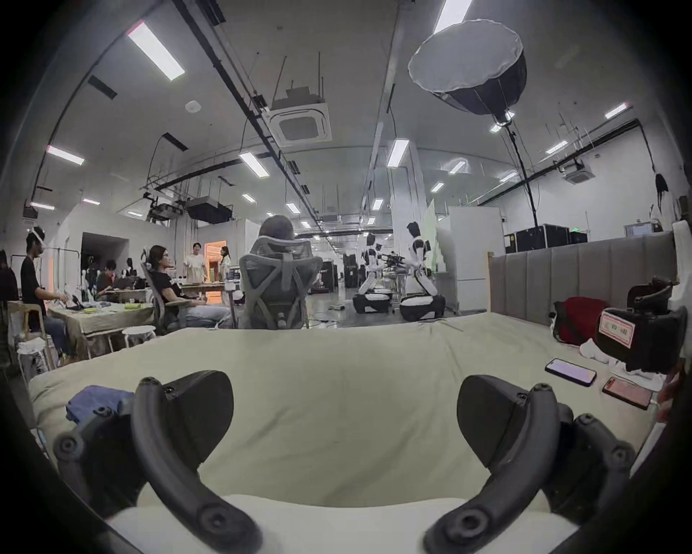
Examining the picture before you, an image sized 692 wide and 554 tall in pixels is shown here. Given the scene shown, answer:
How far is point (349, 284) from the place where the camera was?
8.150 meters

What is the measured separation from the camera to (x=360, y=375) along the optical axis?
1.771 feet

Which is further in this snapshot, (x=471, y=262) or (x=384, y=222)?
(x=384, y=222)

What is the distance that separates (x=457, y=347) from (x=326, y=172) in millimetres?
8402

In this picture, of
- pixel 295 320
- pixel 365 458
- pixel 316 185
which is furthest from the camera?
pixel 316 185

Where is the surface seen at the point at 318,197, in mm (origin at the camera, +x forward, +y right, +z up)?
(8897, -1315, 3692)

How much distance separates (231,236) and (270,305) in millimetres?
6846

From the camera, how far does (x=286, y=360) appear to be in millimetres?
665

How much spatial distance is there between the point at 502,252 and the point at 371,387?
3.552 m

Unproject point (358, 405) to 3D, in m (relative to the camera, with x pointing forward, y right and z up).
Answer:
(0.393, 0.025, -0.278)

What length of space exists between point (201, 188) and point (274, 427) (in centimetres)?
908.9

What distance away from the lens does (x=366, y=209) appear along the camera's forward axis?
8562 mm

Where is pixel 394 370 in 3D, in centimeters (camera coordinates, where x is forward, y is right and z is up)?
(55.2, 13.9, -27.2)

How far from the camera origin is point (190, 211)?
5.345 m

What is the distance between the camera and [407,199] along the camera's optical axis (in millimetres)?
5971

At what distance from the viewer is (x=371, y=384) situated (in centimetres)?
48.5

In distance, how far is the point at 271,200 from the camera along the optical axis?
29.083 feet

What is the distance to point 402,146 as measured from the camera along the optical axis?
368.2cm

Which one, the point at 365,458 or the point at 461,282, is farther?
the point at 461,282

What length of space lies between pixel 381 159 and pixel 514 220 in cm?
559.8

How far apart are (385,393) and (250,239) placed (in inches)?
305.82

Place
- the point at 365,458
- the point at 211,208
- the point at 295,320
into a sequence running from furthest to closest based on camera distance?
1. the point at 211,208
2. the point at 295,320
3. the point at 365,458
